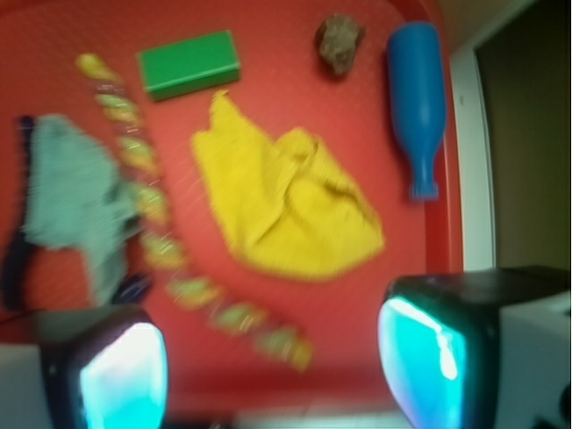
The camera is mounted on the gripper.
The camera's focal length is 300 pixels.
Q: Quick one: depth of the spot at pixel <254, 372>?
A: ~182 millimetres
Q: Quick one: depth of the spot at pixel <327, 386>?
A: ~179 millimetres
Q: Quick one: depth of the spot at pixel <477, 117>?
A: ~199 millimetres
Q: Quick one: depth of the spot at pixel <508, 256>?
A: ~196 millimetres
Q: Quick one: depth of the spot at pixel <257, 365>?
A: ~182 millimetres
